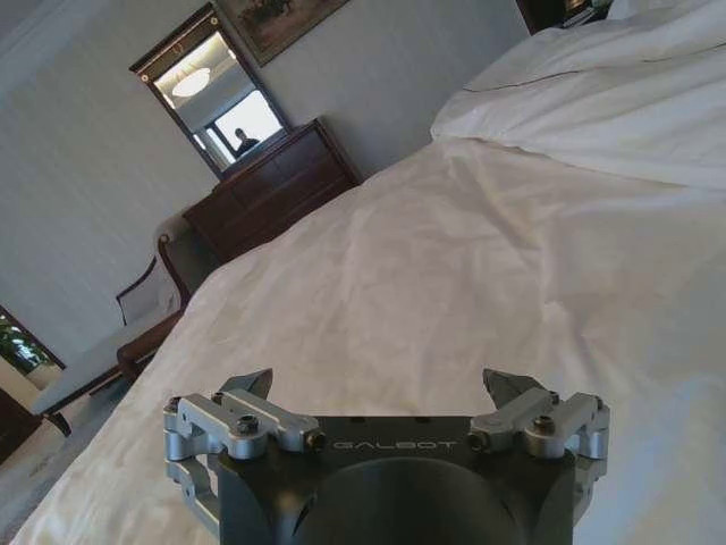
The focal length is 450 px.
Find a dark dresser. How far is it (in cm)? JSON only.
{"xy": [303, 170], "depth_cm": 302.2}
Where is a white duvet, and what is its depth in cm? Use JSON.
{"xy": [480, 254], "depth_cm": 58.7}
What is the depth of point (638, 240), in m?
0.429
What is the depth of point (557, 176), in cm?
65.2
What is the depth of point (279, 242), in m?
1.425
